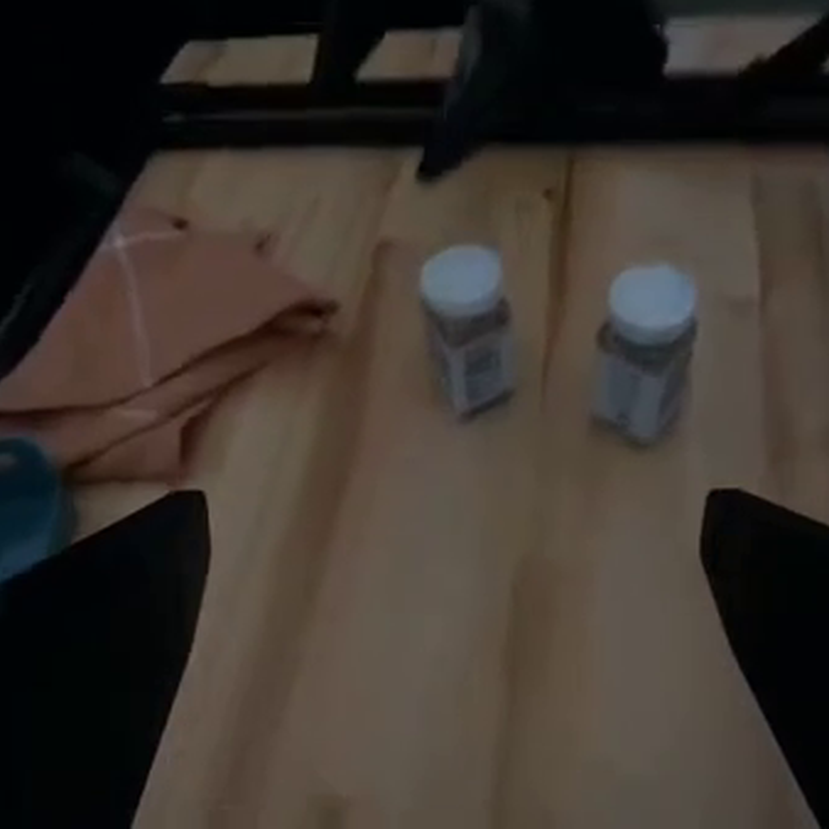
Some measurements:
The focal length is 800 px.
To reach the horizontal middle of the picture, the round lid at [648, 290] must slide left.
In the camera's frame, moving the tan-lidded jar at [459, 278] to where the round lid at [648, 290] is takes 0.09 m to the right, 0.01 m down and 0.03 m back.
